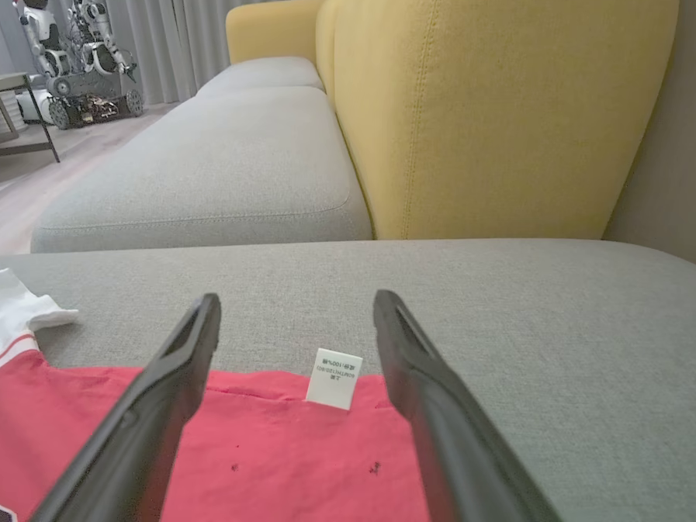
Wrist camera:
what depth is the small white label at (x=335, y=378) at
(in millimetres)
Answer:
218 mm
